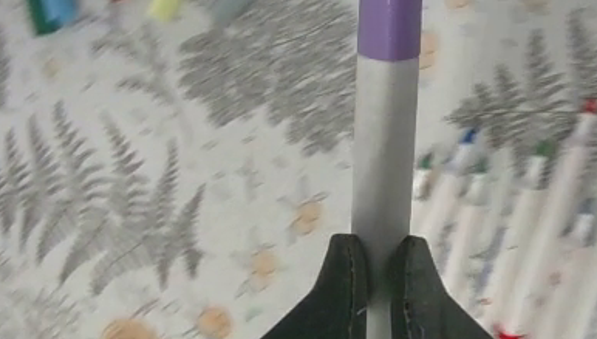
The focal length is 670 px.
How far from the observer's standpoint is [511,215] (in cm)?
27.5

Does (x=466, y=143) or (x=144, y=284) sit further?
(x=144, y=284)

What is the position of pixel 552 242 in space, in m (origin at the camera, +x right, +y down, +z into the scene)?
(0.106, 0.031, 0.269)

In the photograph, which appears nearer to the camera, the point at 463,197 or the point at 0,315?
the point at 463,197

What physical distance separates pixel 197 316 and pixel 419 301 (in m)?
0.271

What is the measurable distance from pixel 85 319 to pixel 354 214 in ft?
0.928

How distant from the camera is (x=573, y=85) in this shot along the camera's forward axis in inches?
10.53

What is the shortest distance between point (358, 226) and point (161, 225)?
23.2 cm

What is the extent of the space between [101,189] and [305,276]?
12.2cm

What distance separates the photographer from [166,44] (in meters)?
0.344

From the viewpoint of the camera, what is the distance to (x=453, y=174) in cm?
28.4

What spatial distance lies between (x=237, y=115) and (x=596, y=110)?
0.547 ft

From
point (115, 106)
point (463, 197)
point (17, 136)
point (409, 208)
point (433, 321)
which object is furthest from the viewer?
point (17, 136)

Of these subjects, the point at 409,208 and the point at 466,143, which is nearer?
the point at 409,208

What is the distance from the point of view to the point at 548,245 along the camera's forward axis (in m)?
0.269

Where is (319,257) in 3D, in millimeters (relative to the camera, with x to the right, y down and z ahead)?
(11, 42, 323)

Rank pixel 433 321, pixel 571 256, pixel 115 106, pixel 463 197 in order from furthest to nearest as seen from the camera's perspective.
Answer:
pixel 115 106
pixel 463 197
pixel 571 256
pixel 433 321

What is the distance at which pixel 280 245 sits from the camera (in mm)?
331

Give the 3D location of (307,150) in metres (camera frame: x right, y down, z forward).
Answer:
(0.005, -0.009, 0.320)

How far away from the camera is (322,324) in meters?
0.092

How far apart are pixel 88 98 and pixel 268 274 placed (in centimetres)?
13.3

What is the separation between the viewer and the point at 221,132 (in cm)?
33.7

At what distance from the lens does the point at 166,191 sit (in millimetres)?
354
